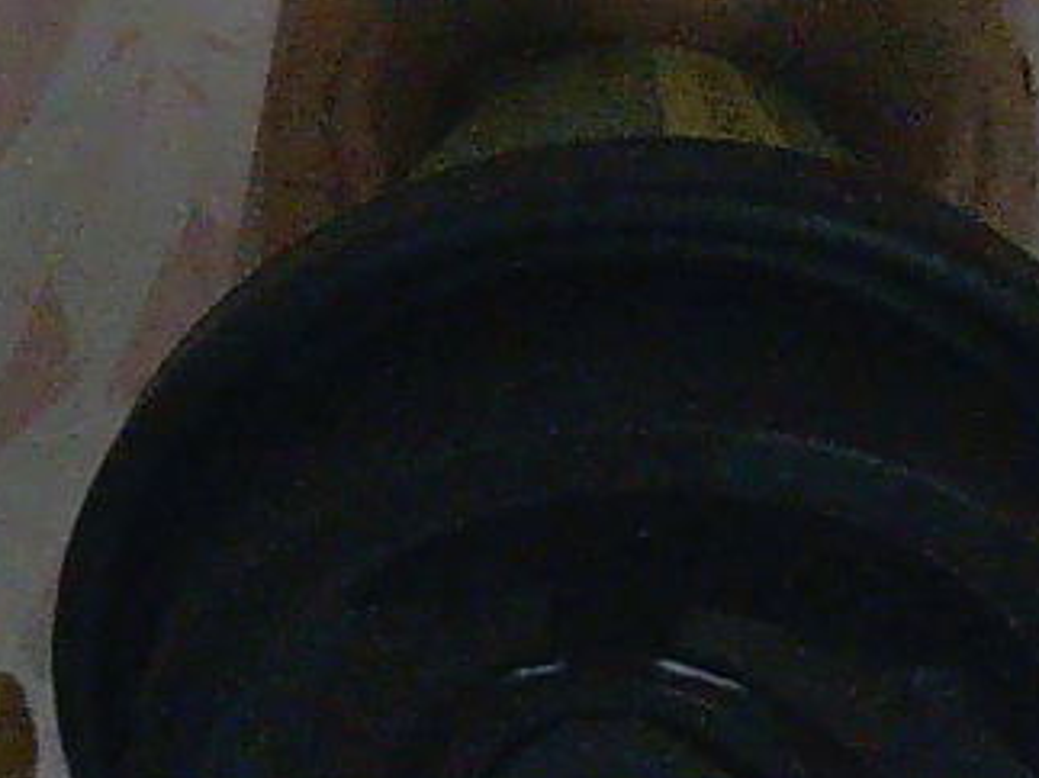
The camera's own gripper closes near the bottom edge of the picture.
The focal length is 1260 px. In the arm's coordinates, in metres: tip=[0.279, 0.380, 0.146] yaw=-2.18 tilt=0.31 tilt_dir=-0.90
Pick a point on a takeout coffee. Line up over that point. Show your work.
Takeout coffee: pixel (651, 602)
Where the gripper would land: (616, 741)
Offset right in the image ≈ 0.001 m
Offset up in the image ≈ 0.016 m
Image right, in the arm's axes = (cos(yaw), sin(yaw)) = (cos(-2.18), sin(-2.18)) = (-0.572, -0.820)
Image up, in the arm's axes = (-sin(yaw), cos(yaw)) = (0.820, -0.572)
Move = offset right · image right + offset up · image up = 0.001 · (-0.572, -0.820) + 0.016 · (0.820, -0.572) = (0.013, -0.010) m
Goal = tip + move = (0.279, 0.380) + (0.013, -0.010) = (0.292, 0.370) m
Length of the move = √(0.013² + (-0.010)²) = 0.016 m
Lined up to begin with (within 0.02 m)? 0.016 < 0.02, so yes
